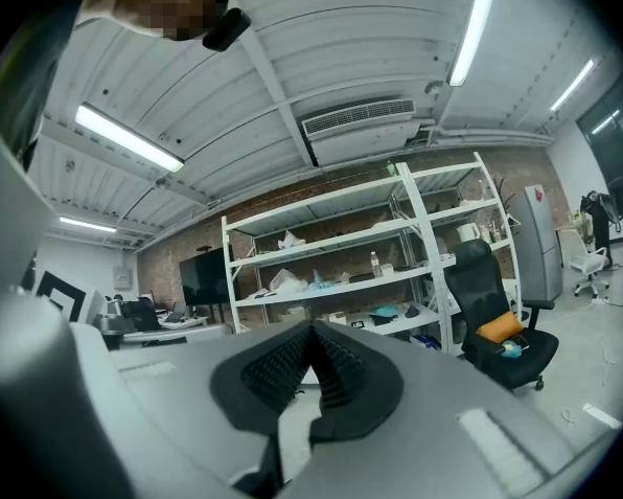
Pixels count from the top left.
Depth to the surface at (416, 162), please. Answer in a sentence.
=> I'd say 1.75 m.
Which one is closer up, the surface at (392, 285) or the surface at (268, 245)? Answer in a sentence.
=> The surface at (392, 285) is closer.
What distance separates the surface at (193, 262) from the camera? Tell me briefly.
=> 1.98 m or so.
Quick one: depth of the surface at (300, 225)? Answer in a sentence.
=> It's about 2.04 m away.
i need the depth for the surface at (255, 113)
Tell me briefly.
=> Depth: 1.14 m.
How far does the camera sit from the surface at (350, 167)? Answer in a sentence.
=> The camera is 1.96 m from the surface at (350, 167).
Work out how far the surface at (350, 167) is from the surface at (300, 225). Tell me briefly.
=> 1.05 m or so.
